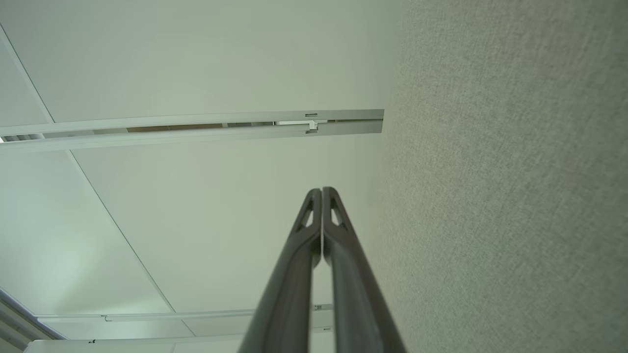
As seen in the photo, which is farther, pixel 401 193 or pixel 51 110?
pixel 51 110

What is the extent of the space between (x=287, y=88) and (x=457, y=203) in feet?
1.84

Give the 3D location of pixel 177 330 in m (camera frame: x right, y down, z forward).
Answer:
(-0.741, 0.837, 1.280)

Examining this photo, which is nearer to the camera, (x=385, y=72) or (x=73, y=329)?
(x=385, y=72)

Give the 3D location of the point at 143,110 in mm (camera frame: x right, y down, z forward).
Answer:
(-478, -182, 666)

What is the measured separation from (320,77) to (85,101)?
64.8cm

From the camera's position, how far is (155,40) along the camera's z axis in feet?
1.89

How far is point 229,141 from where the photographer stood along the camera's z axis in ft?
2.39

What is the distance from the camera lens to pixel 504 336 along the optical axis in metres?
0.16

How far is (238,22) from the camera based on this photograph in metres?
0.57

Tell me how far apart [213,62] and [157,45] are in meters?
0.14

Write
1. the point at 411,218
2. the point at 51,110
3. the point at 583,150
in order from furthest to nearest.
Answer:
the point at 51,110 > the point at 411,218 > the point at 583,150

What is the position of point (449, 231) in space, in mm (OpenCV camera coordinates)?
(121, 50, 218)

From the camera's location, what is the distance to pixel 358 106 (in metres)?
0.70

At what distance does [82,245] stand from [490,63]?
51.96 inches

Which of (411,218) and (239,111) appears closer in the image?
(411,218)

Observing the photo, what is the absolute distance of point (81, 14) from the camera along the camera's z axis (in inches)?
21.03

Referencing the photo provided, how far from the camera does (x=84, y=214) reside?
0.83m

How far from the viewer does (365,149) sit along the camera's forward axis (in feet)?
2.55

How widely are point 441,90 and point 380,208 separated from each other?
23.9 centimetres

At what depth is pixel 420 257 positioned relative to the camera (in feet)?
0.90

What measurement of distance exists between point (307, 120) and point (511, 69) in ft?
1.95

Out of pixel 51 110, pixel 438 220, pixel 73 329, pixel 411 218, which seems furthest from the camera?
pixel 73 329
